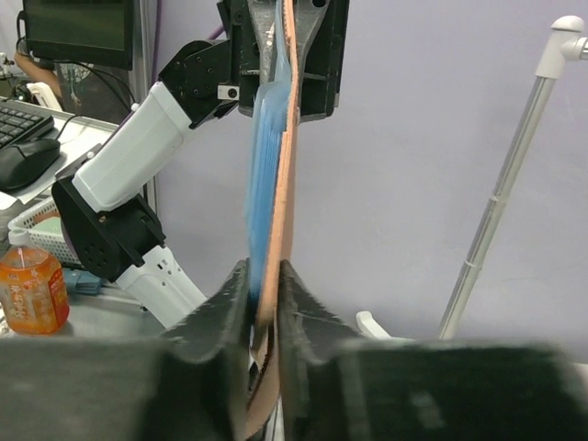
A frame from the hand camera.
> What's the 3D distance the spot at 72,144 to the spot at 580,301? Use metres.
~0.924 m
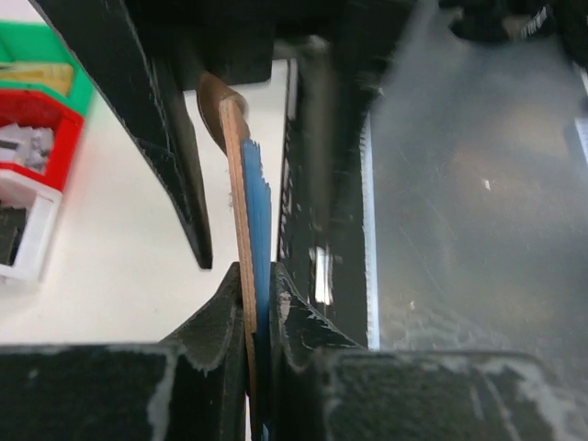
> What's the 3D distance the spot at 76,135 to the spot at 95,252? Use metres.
~0.170 m
